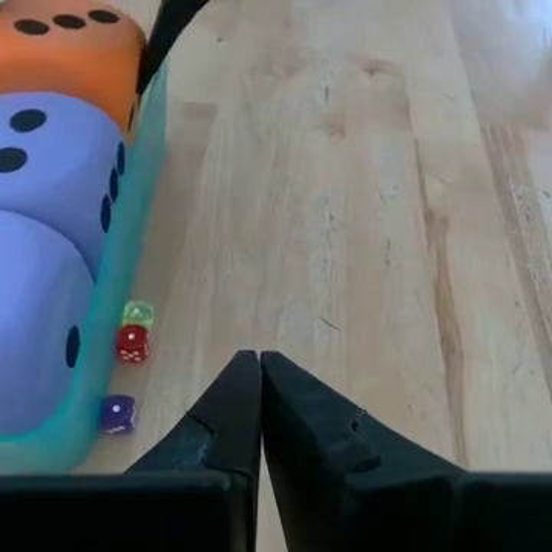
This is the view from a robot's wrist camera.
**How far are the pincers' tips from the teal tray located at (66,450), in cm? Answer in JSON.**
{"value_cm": 10.1}

